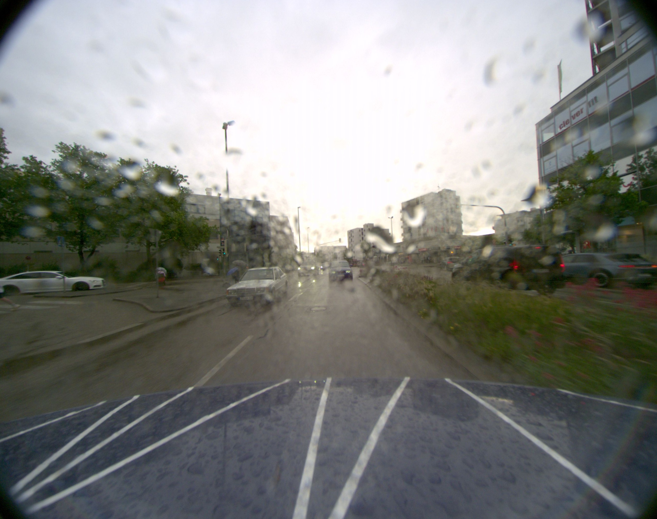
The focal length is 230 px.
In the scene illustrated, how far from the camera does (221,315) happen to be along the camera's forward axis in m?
7.64

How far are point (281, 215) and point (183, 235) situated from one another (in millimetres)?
37322

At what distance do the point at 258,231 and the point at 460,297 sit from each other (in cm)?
4726

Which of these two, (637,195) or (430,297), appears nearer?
(430,297)

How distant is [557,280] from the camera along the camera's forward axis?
290 inches

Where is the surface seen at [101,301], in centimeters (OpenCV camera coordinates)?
(-1106, 191, 1119)

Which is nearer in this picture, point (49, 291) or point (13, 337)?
point (13, 337)

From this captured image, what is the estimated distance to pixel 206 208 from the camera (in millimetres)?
43467

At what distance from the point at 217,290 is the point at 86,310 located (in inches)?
230

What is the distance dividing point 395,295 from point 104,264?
40954 mm

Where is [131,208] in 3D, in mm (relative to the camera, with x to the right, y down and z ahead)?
(-21514, -5811, 25000)

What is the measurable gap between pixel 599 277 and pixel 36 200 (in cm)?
4405

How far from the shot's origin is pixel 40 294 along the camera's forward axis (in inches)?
595

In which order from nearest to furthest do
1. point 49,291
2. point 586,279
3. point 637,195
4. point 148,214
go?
point 586,279 → point 49,291 → point 637,195 → point 148,214

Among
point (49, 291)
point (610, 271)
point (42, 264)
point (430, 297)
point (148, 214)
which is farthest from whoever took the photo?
point (42, 264)

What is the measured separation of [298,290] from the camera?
505 inches

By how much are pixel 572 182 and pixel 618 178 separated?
247 centimetres

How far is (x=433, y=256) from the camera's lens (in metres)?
71.2

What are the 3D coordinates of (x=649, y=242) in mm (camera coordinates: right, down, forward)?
(26250, -1583, 18951)

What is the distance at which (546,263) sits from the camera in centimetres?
736

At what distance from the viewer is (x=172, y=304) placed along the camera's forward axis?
9614 millimetres

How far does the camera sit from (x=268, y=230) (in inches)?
1951

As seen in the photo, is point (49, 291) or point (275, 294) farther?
point (49, 291)
